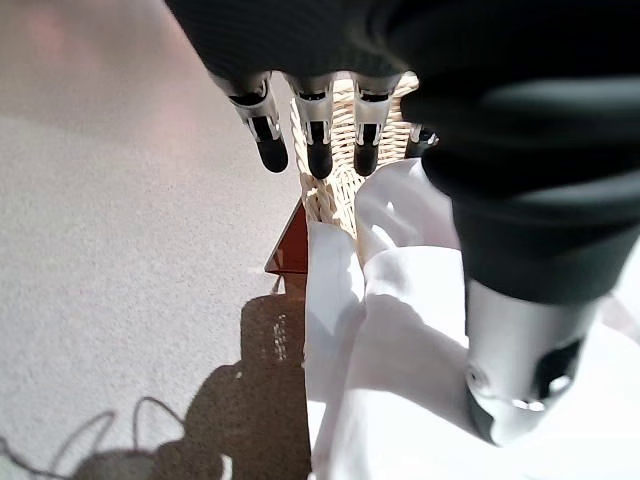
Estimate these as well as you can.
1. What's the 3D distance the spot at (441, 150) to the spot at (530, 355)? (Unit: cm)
Around 5.3 cm, point to point.
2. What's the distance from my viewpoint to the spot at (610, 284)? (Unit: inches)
Roughly 2.4 in from the viewpoint.
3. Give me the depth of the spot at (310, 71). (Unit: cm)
About 7.0 cm from the camera.
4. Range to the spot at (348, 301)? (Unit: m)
Roughly 0.145 m from the viewpoint.
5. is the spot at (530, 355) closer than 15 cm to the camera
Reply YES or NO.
YES
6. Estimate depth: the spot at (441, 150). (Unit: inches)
2.4 in, roughly.
